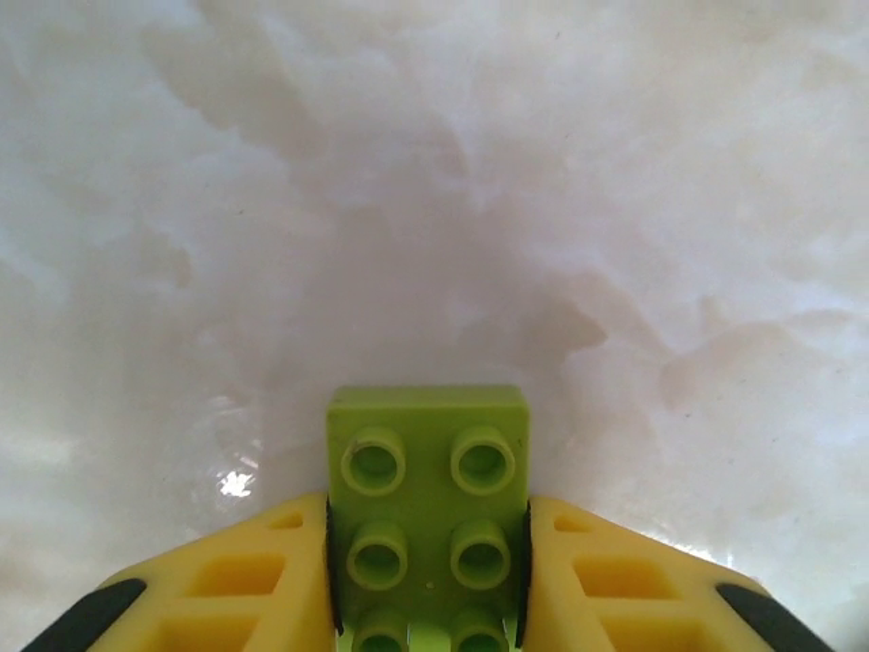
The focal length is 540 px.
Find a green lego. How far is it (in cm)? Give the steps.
Pixel: (427, 461)
Endpoints: (333, 518), (522, 518)
Span in pixels = 522 - 333 = 189 px
Real span ~ 2.9 cm
Distance from the camera = focal length * real span / span in pixels = 540 * 2.9 / 189 = 8.3 cm
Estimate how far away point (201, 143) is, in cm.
8.3
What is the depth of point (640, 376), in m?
0.091
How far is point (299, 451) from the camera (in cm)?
9.3
